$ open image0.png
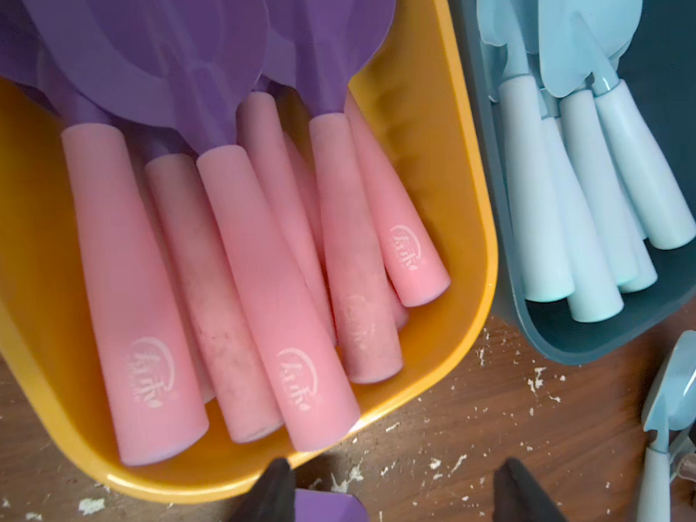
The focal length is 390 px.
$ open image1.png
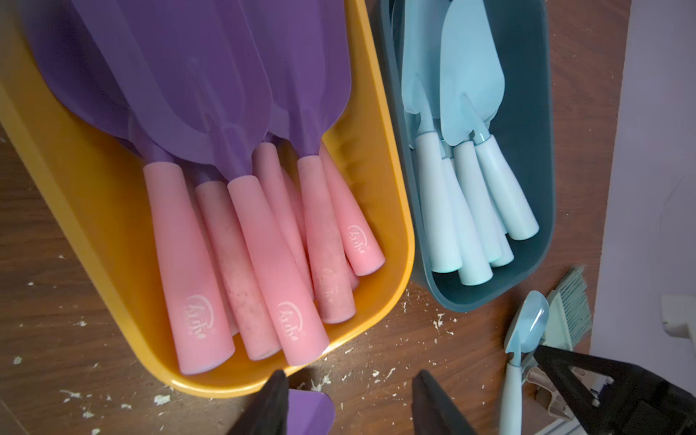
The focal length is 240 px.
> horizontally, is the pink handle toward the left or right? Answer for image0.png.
Left.
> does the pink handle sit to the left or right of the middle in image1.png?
Left.
